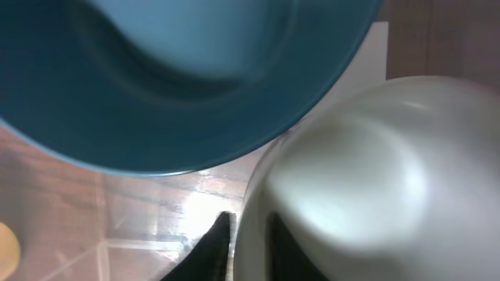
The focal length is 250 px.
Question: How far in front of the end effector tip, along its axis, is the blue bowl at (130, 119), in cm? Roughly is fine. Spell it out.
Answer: Four centimetres.

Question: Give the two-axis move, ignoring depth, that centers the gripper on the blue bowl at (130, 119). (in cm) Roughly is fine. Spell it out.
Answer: Six centimetres left, three centimetres up.

